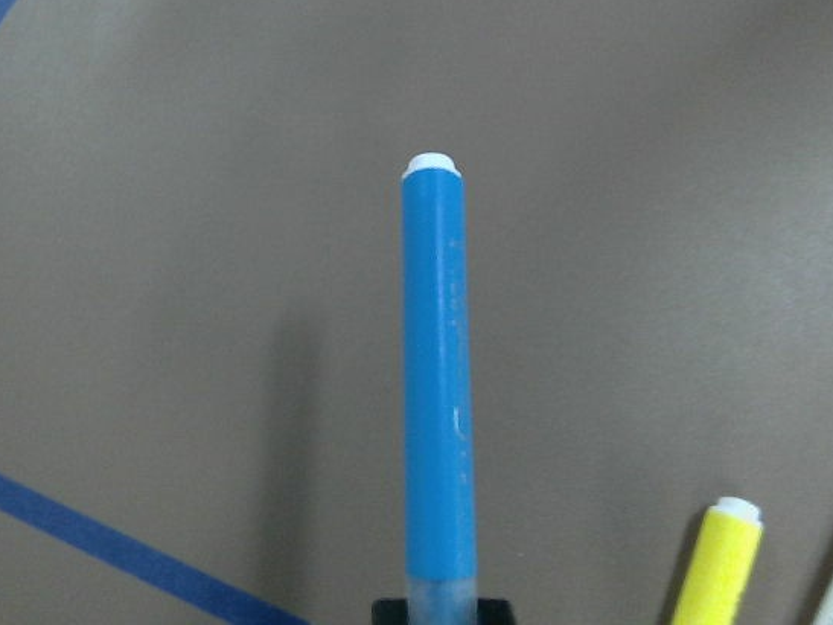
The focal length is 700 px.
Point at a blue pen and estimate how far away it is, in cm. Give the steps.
Location: (433, 194)
Edge pixels: (406, 389), (468, 388)
Size in the image = sqrt((468 - 406)^2 + (389 - 388)^2) = 62 px
Real size: about 1.4 cm
Depth = focal length * real size / size in the image = 700 * 1.4 / 62 = 15.8 cm
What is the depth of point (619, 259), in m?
0.26
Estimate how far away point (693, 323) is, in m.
0.24
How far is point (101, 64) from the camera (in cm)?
30.0
